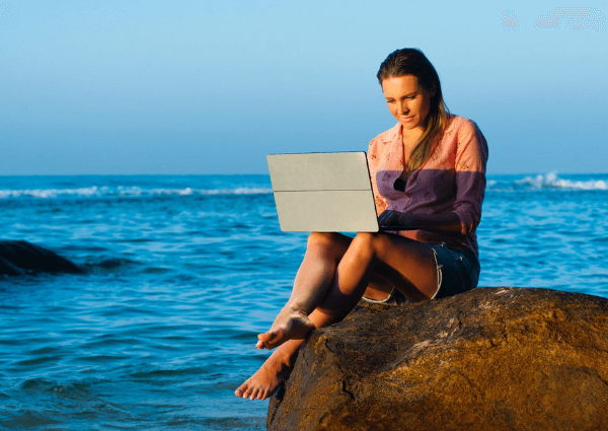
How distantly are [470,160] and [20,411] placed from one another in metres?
3.09

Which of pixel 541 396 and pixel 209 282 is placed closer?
pixel 541 396

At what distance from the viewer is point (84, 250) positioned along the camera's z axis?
1057cm

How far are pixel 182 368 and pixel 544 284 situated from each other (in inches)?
193

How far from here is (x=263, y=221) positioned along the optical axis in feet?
54.2

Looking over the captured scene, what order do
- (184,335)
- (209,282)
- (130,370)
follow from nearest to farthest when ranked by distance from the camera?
(130,370) < (184,335) < (209,282)

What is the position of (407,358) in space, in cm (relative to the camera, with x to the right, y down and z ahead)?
(40, 55, 252)

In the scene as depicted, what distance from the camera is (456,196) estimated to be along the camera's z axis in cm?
341

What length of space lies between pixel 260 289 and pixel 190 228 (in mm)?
7061

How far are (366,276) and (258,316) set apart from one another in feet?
12.3

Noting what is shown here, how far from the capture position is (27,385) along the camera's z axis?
15.0ft

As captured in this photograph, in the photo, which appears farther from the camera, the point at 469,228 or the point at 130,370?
the point at 130,370

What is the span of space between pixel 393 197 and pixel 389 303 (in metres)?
0.60

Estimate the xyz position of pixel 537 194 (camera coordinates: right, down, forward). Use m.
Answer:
(9.91, -0.90, 27.91)

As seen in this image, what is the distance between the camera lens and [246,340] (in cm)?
580

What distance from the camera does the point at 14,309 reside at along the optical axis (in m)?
6.94

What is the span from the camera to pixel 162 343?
226 inches

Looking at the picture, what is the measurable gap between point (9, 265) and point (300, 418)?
7048mm

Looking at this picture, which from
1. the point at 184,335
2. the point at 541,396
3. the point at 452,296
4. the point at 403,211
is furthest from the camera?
the point at 184,335

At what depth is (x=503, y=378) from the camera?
238cm

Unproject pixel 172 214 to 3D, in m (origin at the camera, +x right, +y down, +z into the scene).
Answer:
(-3.70, -0.03, 18.53)

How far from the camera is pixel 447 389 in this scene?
2402 millimetres

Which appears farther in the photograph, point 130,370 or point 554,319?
point 130,370
